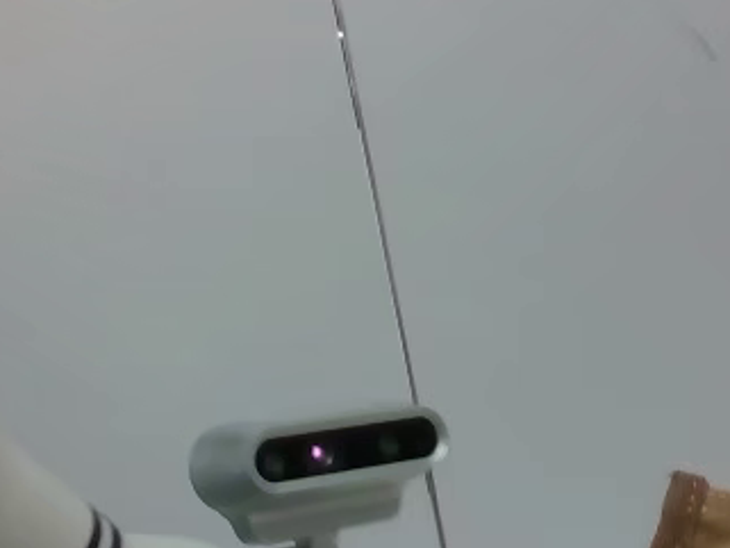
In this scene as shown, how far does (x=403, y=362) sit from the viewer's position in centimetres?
90.9

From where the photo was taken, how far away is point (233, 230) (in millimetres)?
898

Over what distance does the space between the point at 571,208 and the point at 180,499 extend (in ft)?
1.062

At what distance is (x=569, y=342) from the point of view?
926 mm

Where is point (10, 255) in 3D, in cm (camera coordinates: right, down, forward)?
(-22.2, -1.1, 87.8)

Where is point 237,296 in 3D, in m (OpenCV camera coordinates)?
(-0.083, 0.015, 0.896)

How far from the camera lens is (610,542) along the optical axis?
92.4cm

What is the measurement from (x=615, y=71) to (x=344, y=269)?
228 mm

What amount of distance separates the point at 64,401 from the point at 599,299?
359 millimetres

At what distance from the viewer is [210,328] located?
89.3 cm

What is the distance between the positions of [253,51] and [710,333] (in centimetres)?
36.1

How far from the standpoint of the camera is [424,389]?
35.85 inches

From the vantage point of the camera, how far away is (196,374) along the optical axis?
35.04 inches

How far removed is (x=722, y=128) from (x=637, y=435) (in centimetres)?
21.8

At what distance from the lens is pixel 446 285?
3.004 ft

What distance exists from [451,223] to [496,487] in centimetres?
18.0

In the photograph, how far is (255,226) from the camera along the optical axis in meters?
0.900

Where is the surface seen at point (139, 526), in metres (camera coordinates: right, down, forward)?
(-0.144, 0.162, 0.881)
